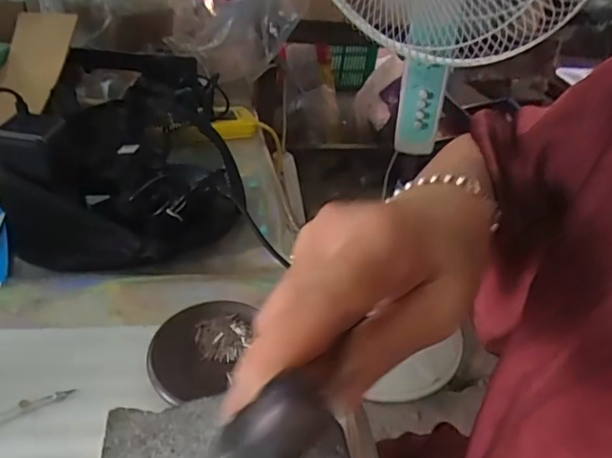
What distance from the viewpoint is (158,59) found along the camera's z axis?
80.6 centimetres

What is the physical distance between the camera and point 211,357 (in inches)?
17.76

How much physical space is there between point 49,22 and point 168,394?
57.3 cm

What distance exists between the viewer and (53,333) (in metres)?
0.451

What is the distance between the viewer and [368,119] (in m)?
1.683

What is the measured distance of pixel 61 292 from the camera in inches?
19.29

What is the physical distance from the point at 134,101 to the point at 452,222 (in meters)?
0.530

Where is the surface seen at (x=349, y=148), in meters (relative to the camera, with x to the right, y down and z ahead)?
(0.117, -0.220, 1.457)

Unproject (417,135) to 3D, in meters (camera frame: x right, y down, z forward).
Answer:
(0.180, -0.152, 0.864)

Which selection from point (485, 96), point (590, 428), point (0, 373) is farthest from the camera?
point (485, 96)

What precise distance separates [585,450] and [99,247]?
441 mm

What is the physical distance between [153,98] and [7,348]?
1.273 feet

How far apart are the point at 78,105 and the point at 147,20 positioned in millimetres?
219

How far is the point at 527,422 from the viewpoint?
0.250 metres

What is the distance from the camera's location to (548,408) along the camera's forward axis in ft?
0.795

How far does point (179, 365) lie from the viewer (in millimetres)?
436

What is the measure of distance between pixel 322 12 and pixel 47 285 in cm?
67.3

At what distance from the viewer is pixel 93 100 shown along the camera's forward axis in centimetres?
72.9

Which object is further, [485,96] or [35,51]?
[485,96]

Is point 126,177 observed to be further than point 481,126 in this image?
Yes

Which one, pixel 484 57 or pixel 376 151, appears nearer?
pixel 484 57

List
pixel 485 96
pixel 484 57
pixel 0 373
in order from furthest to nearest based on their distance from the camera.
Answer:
pixel 485 96, pixel 484 57, pixel 0 373

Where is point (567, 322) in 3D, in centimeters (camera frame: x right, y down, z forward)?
(12.9, 4.6, 26.7)
